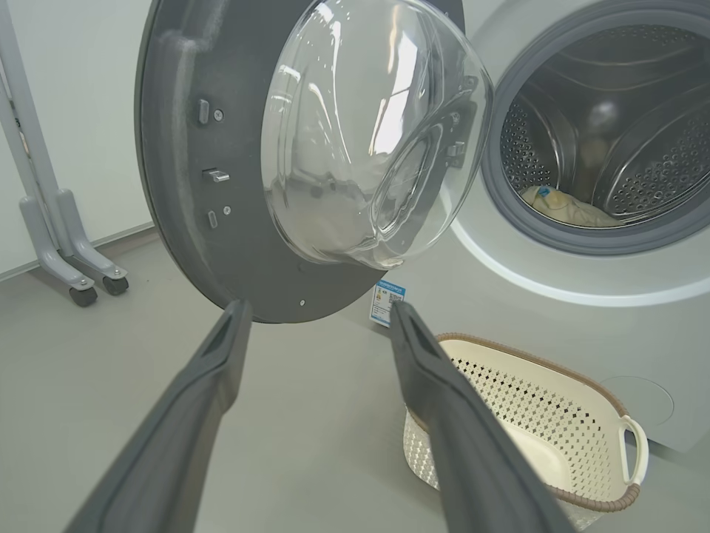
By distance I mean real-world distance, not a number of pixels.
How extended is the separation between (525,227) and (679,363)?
0.293 m

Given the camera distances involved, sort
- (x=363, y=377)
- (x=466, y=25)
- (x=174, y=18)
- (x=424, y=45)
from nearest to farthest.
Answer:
(x=174, y=18) < (x=424, y=45) < (x=466, y=25) < (x=363, y=377)

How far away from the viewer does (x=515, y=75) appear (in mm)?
518

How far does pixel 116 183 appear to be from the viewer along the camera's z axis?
95.1 centimetres

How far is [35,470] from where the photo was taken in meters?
0.502

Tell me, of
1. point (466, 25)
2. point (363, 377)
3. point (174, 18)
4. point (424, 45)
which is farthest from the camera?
point (363, 377)

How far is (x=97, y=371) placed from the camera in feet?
2.219

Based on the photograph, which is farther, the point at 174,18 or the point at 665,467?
the point at 665,467

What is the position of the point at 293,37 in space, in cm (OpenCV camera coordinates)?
(-4.8, -18.0, 27.4)

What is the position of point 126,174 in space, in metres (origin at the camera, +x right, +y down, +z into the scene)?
(-0.656, -0.264, 0.964)

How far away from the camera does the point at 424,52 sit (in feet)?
1.050

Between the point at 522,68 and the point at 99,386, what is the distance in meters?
0.891

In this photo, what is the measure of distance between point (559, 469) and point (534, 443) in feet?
0.162

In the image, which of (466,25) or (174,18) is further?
(466,25)

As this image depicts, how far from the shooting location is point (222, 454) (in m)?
0.570

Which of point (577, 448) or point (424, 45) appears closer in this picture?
point (424, 45)

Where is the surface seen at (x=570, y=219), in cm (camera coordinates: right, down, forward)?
(38.8, -8.5, 69.0)

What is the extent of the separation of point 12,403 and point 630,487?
95.4 centimetres

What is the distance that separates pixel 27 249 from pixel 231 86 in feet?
3.071

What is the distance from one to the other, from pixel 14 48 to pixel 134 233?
0.628m

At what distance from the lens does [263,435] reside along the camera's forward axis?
0.609m

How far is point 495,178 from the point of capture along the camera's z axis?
0.595 m

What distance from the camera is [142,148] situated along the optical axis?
0.803ft
